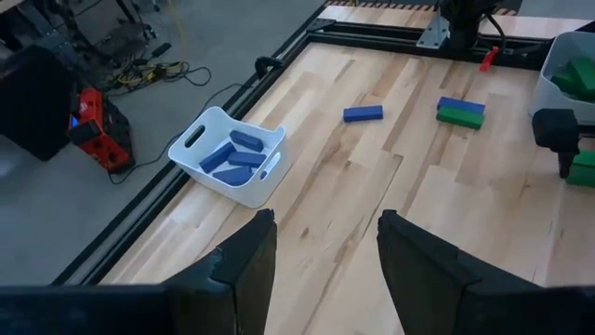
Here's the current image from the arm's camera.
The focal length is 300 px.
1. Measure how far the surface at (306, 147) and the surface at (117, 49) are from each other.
Around 3.09 meters.
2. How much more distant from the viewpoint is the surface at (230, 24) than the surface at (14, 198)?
0.87 meters, approximately.
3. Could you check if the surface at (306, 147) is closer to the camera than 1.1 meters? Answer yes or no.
Yes.
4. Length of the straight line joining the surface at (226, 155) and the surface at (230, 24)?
2.78 meters or so.
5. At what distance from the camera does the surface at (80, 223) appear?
That's 1.78 meters.
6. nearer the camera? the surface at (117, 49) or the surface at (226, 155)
The surface at (226, 155) is in front.
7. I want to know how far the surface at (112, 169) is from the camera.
Looks like 1.89 meters.
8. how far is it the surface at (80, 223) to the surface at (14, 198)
Just about 0.74 meters.
